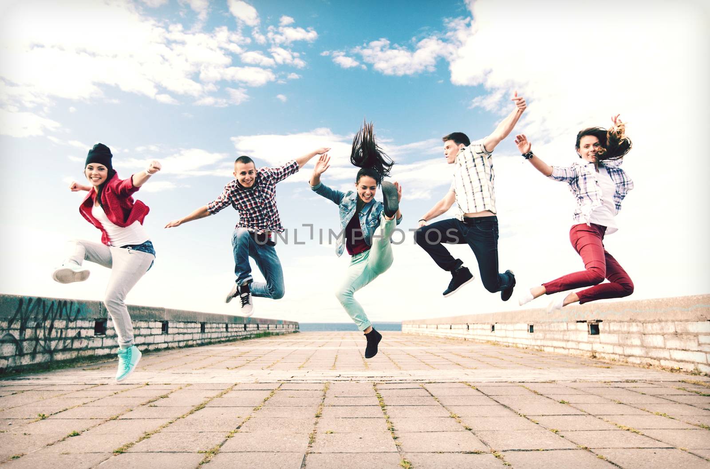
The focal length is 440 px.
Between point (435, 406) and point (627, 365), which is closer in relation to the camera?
point (435, 406)

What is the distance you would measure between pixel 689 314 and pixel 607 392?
240 centimetres

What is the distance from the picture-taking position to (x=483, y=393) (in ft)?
16.9

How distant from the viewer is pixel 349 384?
574 centimetres

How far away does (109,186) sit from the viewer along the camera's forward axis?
2.61 metres

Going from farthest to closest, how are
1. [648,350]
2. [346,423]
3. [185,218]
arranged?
[648,350], [346,423], [185,218]

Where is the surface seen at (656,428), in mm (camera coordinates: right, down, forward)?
(2468, 1593, 3609)

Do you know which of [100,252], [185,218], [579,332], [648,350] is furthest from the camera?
[579,332]

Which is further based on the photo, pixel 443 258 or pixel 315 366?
pixel 315 366

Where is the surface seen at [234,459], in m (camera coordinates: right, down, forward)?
(-0.81, 1.51, 2.96)

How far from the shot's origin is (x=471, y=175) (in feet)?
8.07

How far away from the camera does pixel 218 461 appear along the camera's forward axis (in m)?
2.90

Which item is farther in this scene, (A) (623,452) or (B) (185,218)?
(A) (623,452)

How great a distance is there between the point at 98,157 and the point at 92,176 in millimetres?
118

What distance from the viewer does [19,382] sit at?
595cm

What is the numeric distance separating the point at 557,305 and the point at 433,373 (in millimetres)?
4694

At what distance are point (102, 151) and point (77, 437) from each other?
7.54 ft

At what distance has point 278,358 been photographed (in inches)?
364

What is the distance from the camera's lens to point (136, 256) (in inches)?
114

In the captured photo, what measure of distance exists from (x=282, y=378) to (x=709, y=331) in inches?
238

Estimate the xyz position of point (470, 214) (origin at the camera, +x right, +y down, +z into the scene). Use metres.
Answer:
(0.66, -0.11, 2.51)

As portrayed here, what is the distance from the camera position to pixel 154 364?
812 centimetres

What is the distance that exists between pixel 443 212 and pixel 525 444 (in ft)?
6.44
